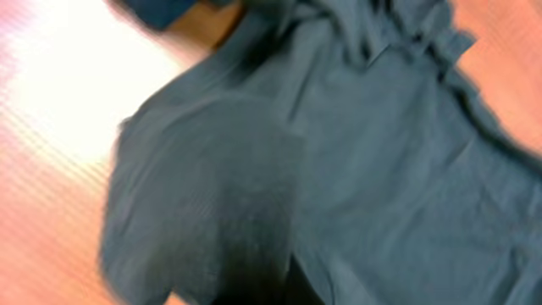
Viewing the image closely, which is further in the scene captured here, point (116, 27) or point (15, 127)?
point (116, 27)

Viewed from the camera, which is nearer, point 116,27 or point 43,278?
point 43,278

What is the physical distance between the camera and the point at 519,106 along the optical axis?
1.237 feet

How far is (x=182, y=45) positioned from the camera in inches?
9.51

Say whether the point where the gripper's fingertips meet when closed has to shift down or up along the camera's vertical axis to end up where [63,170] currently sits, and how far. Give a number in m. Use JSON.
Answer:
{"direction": "up", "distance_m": 0.020}

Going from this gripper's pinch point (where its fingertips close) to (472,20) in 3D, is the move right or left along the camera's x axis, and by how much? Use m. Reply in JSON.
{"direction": "right", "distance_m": 0.266}

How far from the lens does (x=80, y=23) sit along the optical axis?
21.8 cm

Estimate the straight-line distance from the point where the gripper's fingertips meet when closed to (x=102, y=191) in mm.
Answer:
179

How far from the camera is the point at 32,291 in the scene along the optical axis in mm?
198

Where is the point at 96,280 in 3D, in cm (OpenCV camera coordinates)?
(-13.5, 9.9, 21.1)

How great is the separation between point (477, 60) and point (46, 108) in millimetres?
474

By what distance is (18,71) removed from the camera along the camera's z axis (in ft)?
0.667

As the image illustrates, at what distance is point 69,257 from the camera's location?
0.206 m

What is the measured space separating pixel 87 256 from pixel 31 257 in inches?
1.40

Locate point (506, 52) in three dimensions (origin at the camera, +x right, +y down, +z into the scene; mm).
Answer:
(325, -138, 375)

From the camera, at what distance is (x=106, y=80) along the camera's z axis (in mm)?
221

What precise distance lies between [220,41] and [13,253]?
9.06 inches

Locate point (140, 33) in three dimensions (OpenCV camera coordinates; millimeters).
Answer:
(-111, -102, 232)

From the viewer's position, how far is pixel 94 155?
21.5 cm

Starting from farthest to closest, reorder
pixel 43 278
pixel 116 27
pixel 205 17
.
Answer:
pixel 205 17 → pixel 116 27 → pixel 43 278

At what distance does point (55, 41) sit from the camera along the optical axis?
21.2cm

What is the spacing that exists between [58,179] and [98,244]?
0.191ft

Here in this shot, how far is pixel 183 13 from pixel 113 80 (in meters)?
0.082

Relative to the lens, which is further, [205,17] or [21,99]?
[205,17]

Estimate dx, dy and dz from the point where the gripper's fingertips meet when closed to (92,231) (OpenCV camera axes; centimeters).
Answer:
(-13.8, 2.8, 11.7)

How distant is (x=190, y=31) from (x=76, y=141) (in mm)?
131

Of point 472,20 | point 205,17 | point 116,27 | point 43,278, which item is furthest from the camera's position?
point 472,20
